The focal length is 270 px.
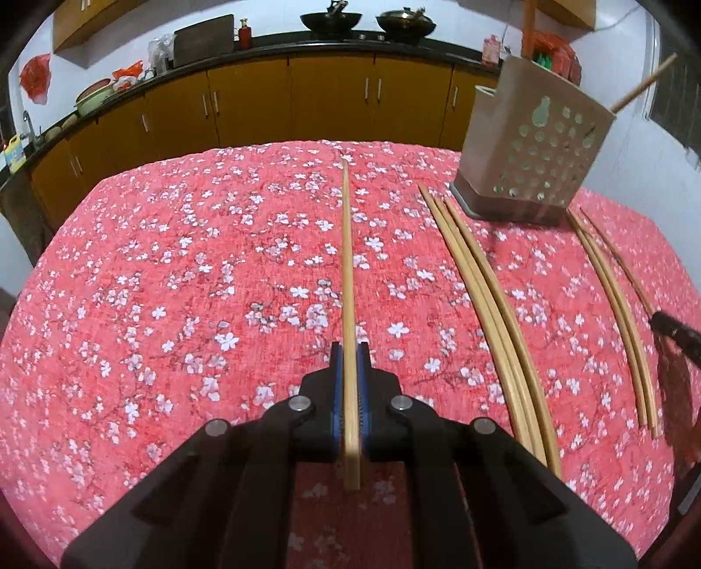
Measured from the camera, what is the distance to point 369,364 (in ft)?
0.334

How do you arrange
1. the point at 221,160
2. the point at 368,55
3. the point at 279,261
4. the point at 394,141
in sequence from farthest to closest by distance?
1. the point at 394,141
2. the point at 368,55
3. the point at 221,160
4. the point at 279,261

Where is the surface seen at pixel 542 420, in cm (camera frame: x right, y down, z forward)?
(10.4, 7.3, 10.4)

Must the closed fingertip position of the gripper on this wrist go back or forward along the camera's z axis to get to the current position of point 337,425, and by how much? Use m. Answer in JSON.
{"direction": "back", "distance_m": 0.058}

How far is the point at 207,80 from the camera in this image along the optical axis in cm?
82.7

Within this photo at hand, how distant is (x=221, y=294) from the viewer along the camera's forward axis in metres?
0.149

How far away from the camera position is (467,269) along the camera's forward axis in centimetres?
16.6

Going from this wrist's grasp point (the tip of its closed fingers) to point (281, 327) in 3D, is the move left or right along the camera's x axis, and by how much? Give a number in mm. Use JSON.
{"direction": "left", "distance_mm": 36}

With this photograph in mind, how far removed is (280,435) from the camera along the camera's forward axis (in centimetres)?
6.4

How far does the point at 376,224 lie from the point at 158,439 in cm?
19.7

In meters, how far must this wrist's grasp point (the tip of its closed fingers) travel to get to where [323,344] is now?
0.014

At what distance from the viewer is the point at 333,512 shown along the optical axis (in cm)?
8.3

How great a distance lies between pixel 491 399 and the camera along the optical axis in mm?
115

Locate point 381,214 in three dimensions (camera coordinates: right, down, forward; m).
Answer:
(0.025, -0.056, 0.203)

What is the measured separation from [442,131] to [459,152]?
1.128 m

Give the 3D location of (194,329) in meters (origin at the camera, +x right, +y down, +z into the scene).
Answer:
(-0.088, 0.025, 0.134)

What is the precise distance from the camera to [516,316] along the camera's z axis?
0.483 ft

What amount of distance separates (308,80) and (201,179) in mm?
1058

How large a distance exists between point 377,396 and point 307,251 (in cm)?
11.4

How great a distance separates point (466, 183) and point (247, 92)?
1.208 m

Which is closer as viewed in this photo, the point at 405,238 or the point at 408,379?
the point at 408,379

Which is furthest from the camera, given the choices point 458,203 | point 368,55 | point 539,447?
point 368,55

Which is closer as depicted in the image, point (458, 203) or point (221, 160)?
point (458, 203)

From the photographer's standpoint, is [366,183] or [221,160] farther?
[221,160]

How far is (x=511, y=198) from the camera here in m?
0.193

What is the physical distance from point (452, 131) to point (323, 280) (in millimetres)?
1404

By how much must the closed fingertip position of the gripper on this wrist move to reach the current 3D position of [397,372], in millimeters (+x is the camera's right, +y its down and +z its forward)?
(23, 8, -5)
